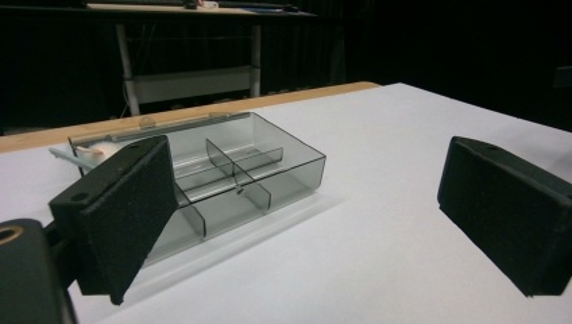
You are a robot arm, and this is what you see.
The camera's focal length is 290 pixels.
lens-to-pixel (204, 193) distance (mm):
266
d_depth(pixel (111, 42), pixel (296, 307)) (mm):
1367
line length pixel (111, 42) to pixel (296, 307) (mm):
1815
